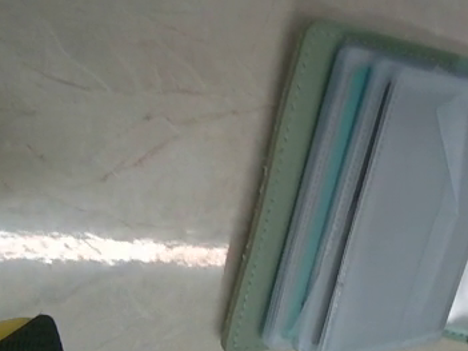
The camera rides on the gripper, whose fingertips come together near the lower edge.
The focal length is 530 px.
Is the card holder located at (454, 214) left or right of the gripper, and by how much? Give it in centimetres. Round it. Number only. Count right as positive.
+5

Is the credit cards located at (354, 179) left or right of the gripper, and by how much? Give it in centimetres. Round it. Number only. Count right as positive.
+1

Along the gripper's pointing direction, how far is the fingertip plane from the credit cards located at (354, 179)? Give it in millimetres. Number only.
60

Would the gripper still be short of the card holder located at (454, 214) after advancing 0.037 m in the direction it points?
Yes

